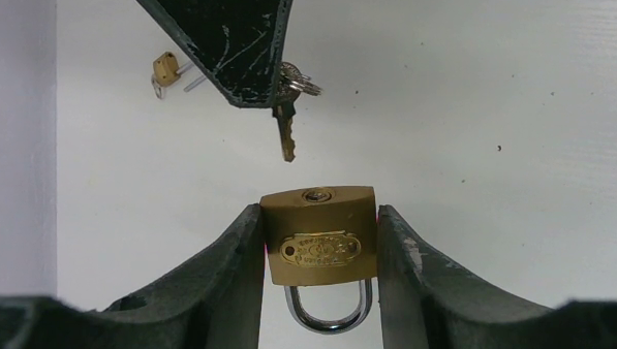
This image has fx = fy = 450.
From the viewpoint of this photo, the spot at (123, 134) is 566 millimeters away.
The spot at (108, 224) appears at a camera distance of 610 millimeters.
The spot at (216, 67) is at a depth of 119 millimeters.
